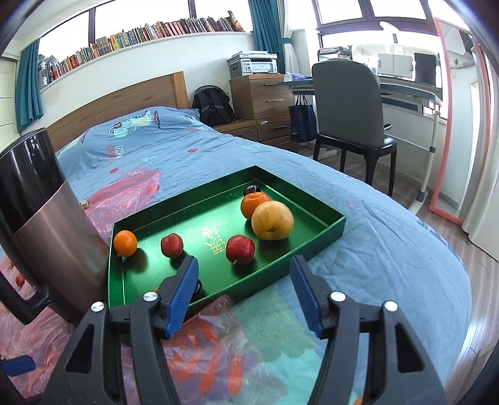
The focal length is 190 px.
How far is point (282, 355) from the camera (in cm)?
12.8
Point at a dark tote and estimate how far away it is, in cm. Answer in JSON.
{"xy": [304, 124], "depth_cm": 147.4}
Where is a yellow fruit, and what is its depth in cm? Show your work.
Position in the image: (273, 221)
Edge pixels: (251, 220), (293, 220)
Span in the image = 293 - 251 = 42 px
Actual span ≈ 5.2 cm
Depth = focal length × actual span / span in the image = 190 × 5.2 / 42 = 23.5 cm
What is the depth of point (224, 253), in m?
0.24
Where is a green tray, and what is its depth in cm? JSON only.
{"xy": [205, 214], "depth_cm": 32.1}
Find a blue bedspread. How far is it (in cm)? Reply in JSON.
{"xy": [387, 255], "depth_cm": 17.6}
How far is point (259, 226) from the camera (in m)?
0.23
